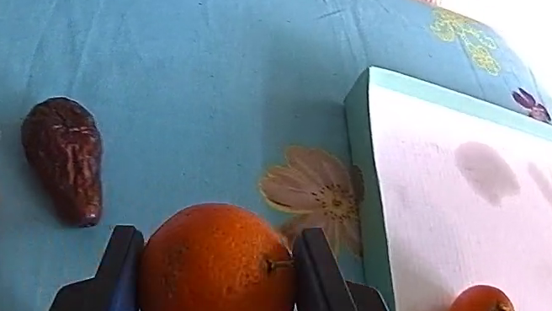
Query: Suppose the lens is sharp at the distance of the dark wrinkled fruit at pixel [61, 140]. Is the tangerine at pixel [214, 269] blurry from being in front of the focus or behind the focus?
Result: in front of the focus
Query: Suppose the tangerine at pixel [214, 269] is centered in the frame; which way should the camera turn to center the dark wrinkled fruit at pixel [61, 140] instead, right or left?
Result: left
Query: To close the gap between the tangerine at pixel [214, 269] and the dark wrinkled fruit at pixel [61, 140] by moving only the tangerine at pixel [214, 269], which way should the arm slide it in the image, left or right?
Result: left
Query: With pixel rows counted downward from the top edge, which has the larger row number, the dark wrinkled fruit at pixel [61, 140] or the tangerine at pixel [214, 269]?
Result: the tangerine
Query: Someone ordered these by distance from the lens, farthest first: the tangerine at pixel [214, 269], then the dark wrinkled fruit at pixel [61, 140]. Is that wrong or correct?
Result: wrong
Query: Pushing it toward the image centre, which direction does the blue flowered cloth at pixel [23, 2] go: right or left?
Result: right
